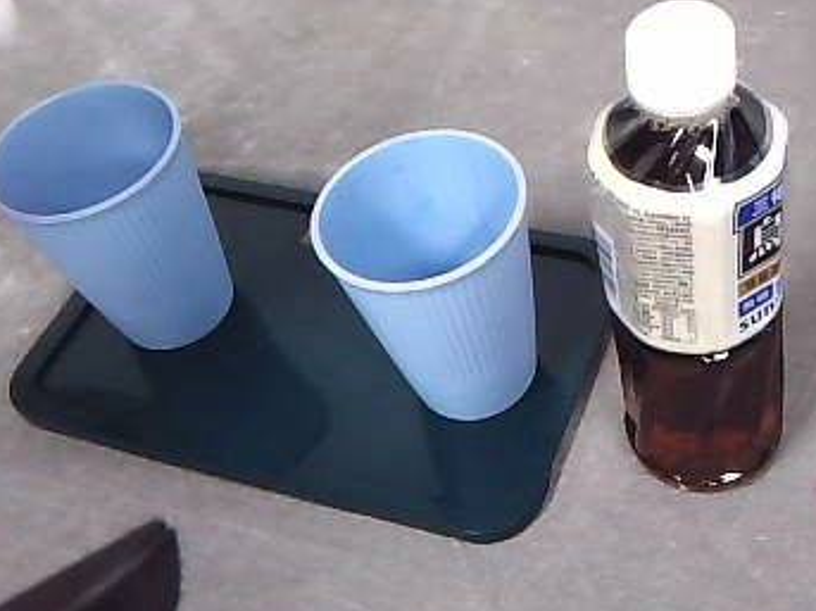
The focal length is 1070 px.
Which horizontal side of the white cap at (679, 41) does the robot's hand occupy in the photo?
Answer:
left
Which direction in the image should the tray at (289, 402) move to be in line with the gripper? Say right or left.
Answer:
right
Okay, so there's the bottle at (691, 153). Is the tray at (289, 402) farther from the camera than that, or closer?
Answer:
farther
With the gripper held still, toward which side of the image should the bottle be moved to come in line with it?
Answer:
left
